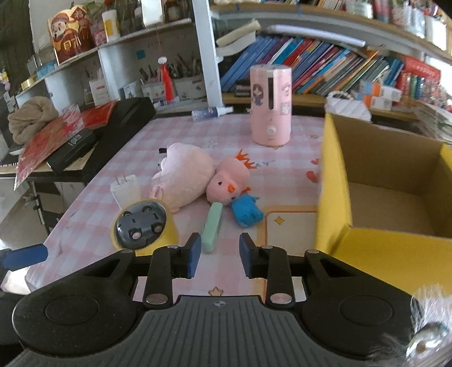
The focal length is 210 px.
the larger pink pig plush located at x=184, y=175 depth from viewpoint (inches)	11.4
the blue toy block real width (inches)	1.3
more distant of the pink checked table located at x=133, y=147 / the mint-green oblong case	pink checked table
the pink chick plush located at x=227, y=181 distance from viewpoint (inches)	11.6
